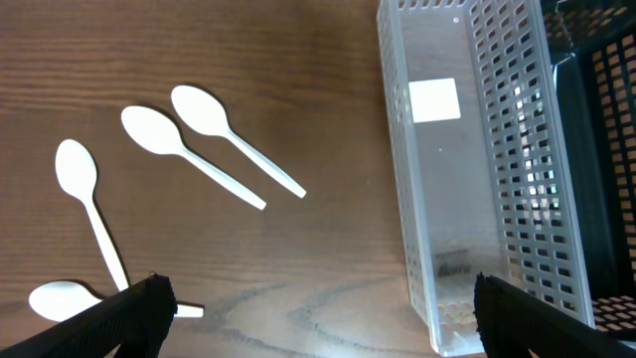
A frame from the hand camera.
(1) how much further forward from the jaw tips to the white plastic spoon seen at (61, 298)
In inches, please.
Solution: 6.2 in
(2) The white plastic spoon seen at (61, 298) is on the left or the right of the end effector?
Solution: left
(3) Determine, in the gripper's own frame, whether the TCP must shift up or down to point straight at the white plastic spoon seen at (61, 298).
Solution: down
